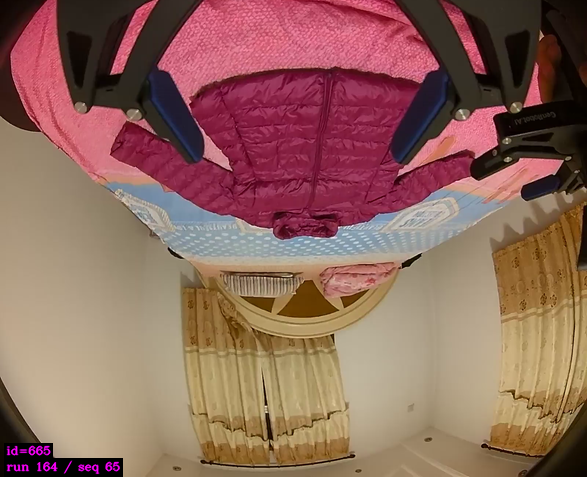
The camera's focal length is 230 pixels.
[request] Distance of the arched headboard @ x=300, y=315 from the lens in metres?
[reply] Approx. 1.88 metres
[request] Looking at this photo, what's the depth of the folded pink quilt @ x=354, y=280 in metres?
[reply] Approx. 1.63 metres
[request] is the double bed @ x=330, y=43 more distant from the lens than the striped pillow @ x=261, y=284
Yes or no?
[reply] No
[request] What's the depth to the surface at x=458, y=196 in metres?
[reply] Approx. 0.66 metres
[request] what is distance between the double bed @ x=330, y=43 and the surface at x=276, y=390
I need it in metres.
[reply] Approx. 2.19 metres
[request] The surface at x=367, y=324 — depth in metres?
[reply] Approx. 1.98 metres
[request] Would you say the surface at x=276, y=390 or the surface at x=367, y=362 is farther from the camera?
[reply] The surface at x=367, y=362
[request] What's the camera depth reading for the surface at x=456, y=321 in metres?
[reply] Approx. 1.72 metres
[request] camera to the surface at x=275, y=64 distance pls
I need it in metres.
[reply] Approx. 0.26 metres
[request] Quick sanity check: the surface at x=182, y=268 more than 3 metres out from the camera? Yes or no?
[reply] No
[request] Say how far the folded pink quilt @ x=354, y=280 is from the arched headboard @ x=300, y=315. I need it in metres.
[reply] Approx. 0.61 metres
